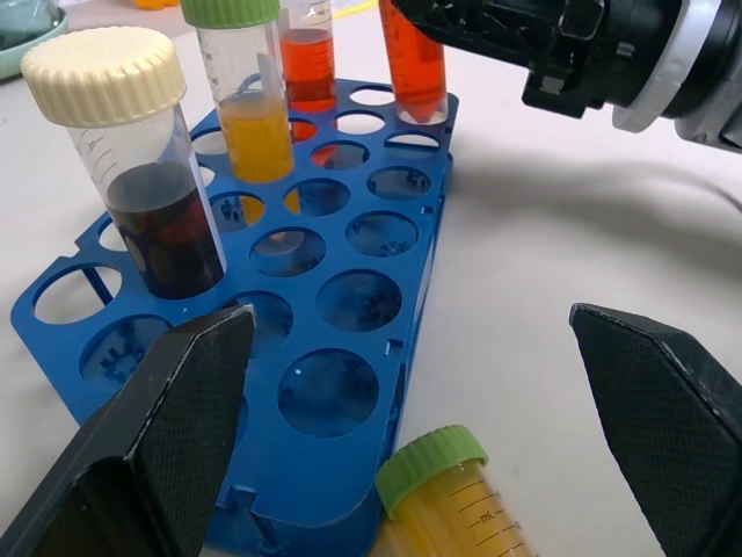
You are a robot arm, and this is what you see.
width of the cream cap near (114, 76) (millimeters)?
Maybe 35 mm.

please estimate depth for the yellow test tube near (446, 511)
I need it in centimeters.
The depth is 12.5 cm.

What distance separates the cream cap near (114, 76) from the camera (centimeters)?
11.6 cm from the camera.

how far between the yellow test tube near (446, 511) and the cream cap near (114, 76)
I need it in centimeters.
The distance is about 14.4 cm.

